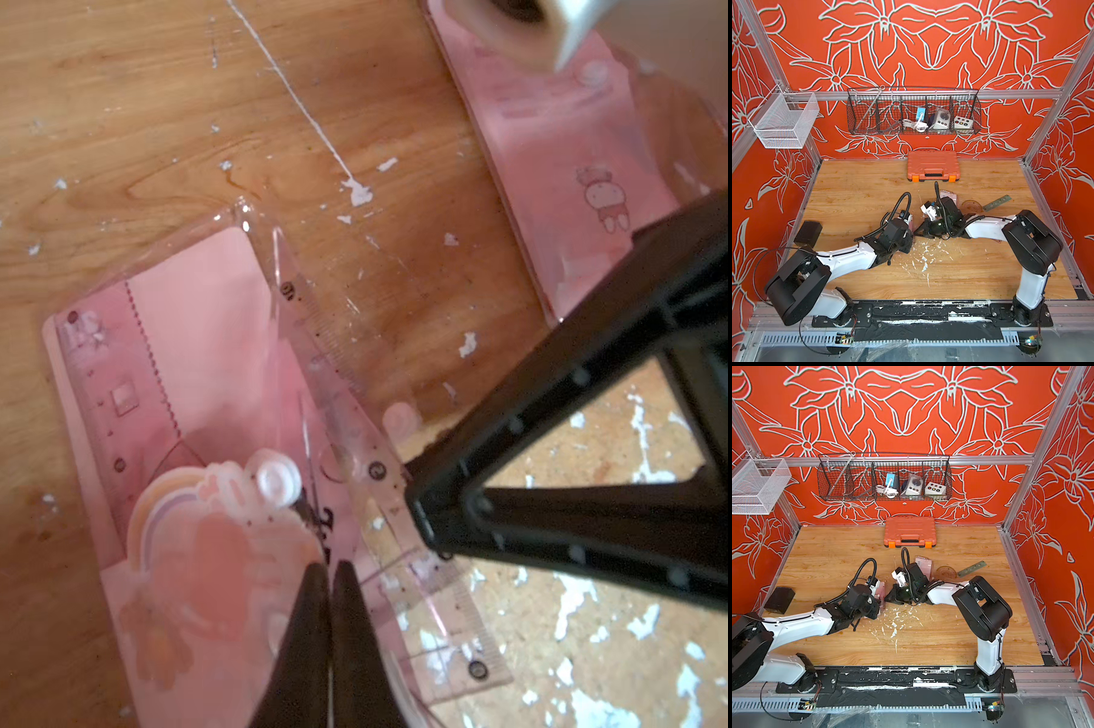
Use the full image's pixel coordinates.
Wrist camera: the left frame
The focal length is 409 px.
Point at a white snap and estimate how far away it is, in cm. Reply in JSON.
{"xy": [273, 482], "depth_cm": 12.5}
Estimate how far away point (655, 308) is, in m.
0.068
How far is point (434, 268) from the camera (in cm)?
16.9
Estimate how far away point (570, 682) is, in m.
0.132
